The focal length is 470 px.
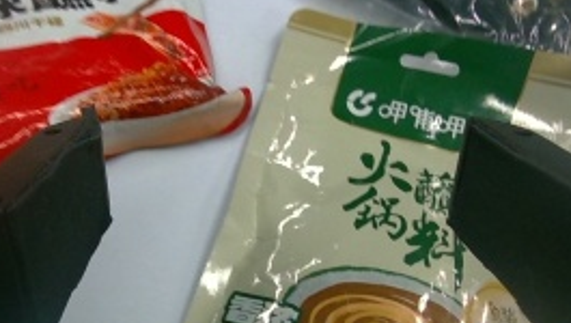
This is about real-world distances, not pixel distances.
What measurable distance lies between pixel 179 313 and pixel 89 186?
0.08 meters

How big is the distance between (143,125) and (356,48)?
10.1cm

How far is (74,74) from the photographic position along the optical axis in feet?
0.56

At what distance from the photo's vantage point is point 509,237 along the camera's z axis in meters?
0.09

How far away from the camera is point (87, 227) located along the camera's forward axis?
92mm

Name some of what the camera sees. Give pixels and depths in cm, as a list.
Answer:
- red sachet [9,37]: 18.1 cm

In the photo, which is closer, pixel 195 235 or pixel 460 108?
pixel 195 235

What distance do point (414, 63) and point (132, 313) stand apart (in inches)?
6.05

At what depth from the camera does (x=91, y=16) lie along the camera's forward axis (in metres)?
0.20

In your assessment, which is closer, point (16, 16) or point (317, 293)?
point (317, 293)

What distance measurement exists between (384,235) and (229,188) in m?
0.06

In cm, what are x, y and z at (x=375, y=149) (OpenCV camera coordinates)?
(3.7, -0.5, 19.9)

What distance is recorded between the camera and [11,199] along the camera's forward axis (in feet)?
0.22

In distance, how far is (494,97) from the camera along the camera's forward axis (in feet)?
0.67

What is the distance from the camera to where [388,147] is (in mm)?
201

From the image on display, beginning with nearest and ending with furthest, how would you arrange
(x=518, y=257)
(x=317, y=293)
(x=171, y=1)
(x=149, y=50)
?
(x=518, y=257)
(x=317, y=293)
(x=149, y=50)
(x=171, y=1)

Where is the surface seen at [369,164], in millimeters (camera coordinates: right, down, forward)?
(34, 1, 193)

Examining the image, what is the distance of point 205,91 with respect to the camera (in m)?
0.18
